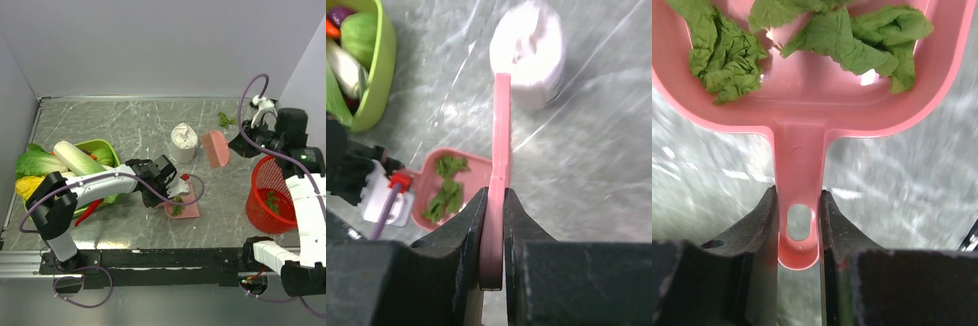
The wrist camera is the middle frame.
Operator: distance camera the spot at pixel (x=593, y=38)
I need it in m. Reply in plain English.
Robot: From where the picture was taken, the spot at pixel (x=593, y=38) is about 0.442 m away.
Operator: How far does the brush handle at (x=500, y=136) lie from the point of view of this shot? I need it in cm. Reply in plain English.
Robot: In camera coordinates, the brush handle at (x=500, y=136) has a depth of 15.8 cm.
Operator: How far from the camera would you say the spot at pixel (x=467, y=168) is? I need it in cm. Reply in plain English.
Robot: Measured from the camera, the spot at pixel (x=467, y=168) is 46.4 cm away.
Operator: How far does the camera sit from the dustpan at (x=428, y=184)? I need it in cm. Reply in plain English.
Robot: Along the camera's viewing axis, the dustpan at (x=428, y=184) is 46.4 cm out.
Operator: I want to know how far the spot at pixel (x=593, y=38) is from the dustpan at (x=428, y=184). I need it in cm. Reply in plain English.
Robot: The distance of the spot at pixel (x=593, y=38) from the dustpan at (x=428, y=184) is about 37.8 cm.
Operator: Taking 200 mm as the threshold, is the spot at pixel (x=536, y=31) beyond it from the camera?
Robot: yes
